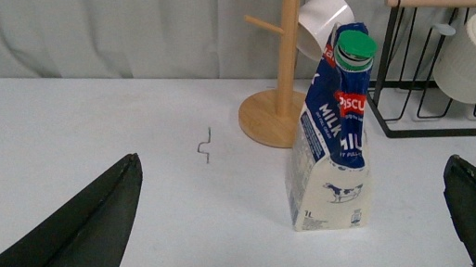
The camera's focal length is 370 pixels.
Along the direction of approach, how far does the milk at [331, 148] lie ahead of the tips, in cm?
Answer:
16.4 cm
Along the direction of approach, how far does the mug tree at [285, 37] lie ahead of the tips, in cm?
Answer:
34.3 cm
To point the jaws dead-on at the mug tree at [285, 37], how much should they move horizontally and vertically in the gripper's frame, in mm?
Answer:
right by 32 mm, down by 114 mm
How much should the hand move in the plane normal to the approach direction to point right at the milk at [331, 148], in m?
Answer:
right by 0.058 m, down by 0.138 m
